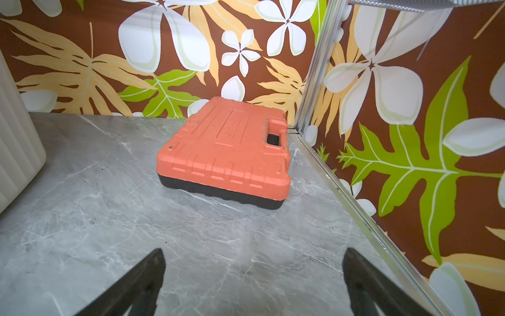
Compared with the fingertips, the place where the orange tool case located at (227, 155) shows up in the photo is higher.
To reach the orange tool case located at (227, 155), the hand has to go left.
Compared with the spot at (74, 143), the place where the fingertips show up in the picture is lower.
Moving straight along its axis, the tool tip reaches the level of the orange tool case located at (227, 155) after 17 centimeters.
